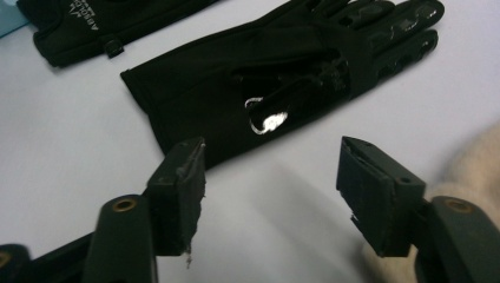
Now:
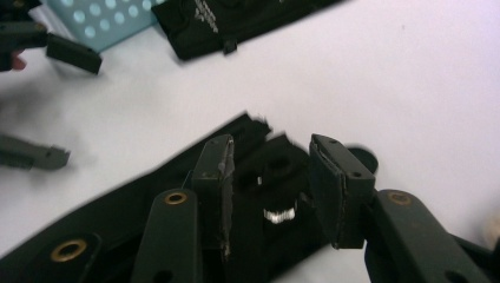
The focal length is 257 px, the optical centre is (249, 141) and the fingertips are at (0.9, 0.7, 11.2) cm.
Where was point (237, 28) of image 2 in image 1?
[122, 25]
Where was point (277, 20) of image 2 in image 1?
[171, 14]
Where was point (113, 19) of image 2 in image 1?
out of view
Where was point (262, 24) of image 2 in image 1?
[153, 18]
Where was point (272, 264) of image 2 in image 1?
out of view
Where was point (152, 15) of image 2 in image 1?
[21, 13]
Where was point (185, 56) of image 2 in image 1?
[58, 61]
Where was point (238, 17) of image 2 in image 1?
[123, 11]
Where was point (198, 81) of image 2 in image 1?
[76, 92]
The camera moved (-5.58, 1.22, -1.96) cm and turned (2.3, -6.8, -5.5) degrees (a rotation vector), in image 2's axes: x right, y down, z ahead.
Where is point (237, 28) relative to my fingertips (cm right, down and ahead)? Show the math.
Match in image 1: (122, 25)
Lens distortion: small
Corrected for the turn = (122, 25) rotated by (-2.3, 6.8, 5.5) degrees = (170, 33)
Shift in x = 170 - 237 = -67 px
Pixels from centre = 170 - 249 = -79 px
Depth = (focal length · move right - pixels from centre · move ahead) / shift = (257 · (-5.58) - (-79) · (-1.96)) / (-67) = (-1434.06 - 154.84) / (-67) = -1588.9 / (-67) = 23.7 cm
Right of the camera = (x - centre x) · depth / focal length = (237 - 249) · 23.7 / 257 = -1.1 cm
Down from the camera = (y - centre y) · depth / focal length = (28 - 141) · 23.7 / 257 = -10.4 cm
Offset = (right, down, depth) - fingertips = (-1.1, -10.4, 23.7) - (0.9, 0.7, 11.2) = (-2.0, -11.1, 12.5) cm
Would the fingertips close on that exact spot? no
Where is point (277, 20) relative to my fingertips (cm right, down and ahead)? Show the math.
Match in image 1: (171, 14)
Lens distortion: small
Corrected for the turn = (171, 14) rotated by (-2.3, 6.8, 5.5) degrees = (216, 24)
Shift in x = 216 - 277 = -61 px
Pixels from centre = 216 - 249 = -33 px
Depth = (focal length · move right - pixels from centre · move ahead) / shift = (257 · (-5.58) - (-33) · (-1.96)) / (-61) = (-1434.06 - 64.68) / (-61) = -1498.74 / (-61) = 24.6 cm
Right of the camera = (x - centre x) · depth / focal length = (277 - 249) · 24.6 / 257 = 2.7 cm
Down from the camera = (y - centre y) · depth / focal length = (20 - 141) · 24.6 / 257 = -11.6 cm
Offset = (right, down, depth) - fingertips = (2.7, -11.6, 24.6) - (0.9, 0.7, 11.2) = (1.8, -12.3, 13.4) cm
Would the fingertips close on that exact spot? no
